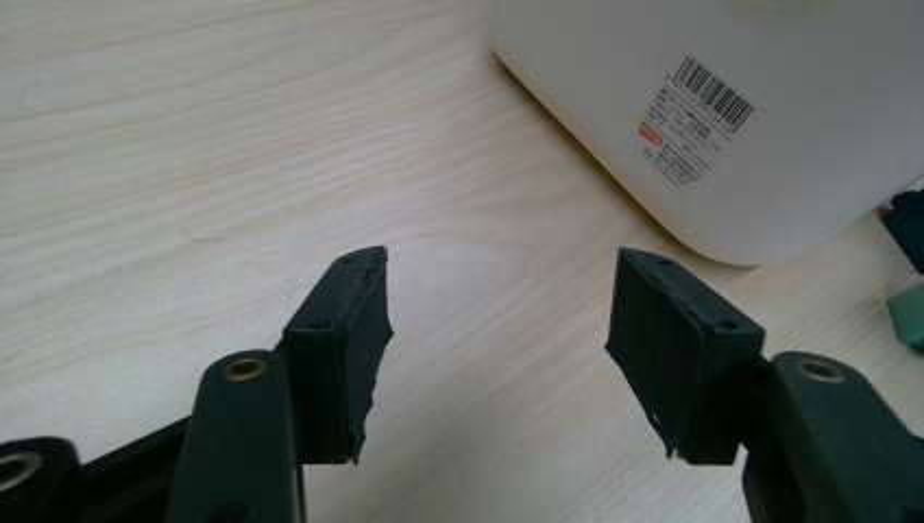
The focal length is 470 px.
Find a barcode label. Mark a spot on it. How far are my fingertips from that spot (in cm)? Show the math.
Where the fingertips would meet: pixel (502, 293), depth: about 11.4 cm
Barcode label: pixel (694, 79), depth: about 13.3 cm
Ahead = object depth - fingertip depth = 13.3 - 11.4 = 1.9 cm
Right of the fingertips: about 5.6 cm
Down from the fingertips: about -5.9 cm
Total distance = sqrt(ahead^2 + right^2 + down^2) = sqrt(1.9^2 + 5.6^2 + (-5.9)^2) = 8.4 cm
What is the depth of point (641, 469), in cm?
13.3
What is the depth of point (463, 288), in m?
0.157
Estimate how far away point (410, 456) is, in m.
0.128
